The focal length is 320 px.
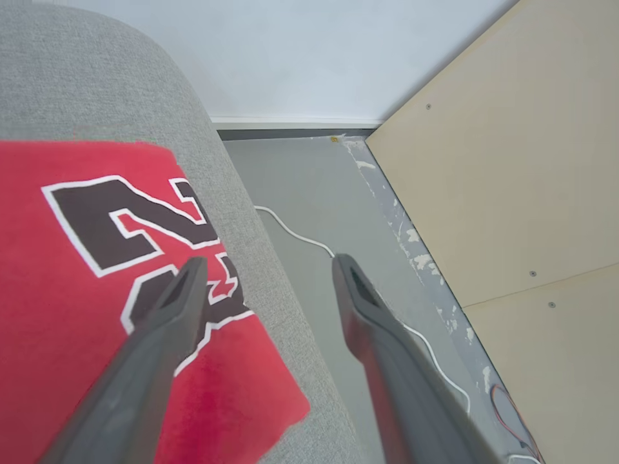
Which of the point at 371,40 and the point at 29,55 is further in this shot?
the point at 371,40

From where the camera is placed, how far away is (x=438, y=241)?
1.012 m

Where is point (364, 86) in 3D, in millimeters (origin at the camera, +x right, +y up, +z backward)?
(132, 357, -821)

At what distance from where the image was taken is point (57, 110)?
0.631 feet

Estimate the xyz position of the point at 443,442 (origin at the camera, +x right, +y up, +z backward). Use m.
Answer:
(0.024, -0.038, -0.057)

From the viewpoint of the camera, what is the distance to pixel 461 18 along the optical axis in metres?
0.737

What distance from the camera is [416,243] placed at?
1.020 metres

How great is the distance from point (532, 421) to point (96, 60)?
124.2cm

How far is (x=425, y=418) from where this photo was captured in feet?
0.202

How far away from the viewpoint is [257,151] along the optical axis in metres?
0.806

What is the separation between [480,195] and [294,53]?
0.612 m

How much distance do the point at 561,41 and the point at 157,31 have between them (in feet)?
2.625

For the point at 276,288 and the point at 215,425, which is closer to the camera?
the point at 215,425

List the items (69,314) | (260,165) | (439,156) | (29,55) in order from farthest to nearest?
(439,156), (260,165), (29,55), (69,314)

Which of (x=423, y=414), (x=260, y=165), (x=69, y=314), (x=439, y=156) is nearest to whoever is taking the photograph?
(x=423, y=414)

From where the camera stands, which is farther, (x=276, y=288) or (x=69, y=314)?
(x=276, y=288)

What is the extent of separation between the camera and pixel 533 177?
2.656ft

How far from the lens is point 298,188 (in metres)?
0.830

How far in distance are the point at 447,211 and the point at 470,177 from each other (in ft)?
0.369

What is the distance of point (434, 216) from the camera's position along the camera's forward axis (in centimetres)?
100.6

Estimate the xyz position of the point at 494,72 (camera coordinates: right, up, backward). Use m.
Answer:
(0.440, 0.381, -0.820)

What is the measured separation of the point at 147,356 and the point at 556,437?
3.945 ft

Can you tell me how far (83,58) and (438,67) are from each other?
89.7 centimetres
